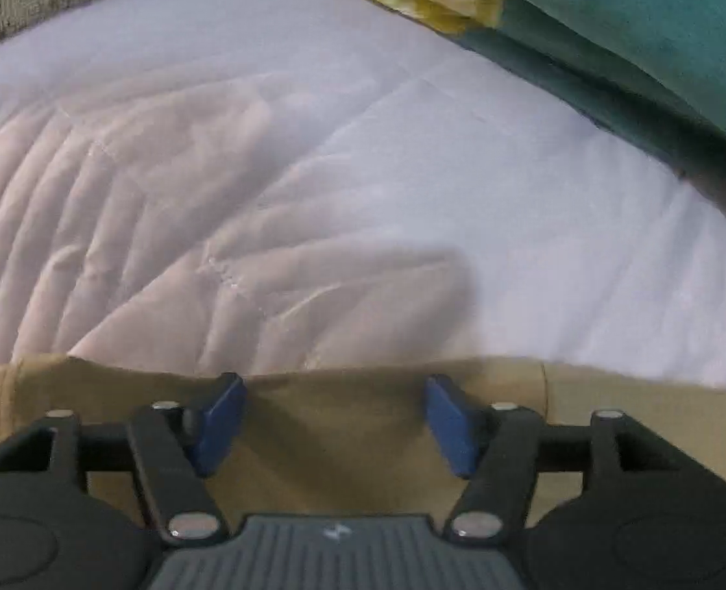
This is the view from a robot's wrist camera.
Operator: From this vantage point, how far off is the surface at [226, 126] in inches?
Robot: 7 inches.
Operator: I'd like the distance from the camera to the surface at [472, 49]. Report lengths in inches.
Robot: 8 inches.
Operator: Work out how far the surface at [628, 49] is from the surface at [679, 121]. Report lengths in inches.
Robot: 2 inches.
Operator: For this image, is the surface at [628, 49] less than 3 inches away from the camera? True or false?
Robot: False.
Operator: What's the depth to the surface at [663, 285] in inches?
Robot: 7 inches.
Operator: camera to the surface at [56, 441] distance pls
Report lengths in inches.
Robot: 3 inches.
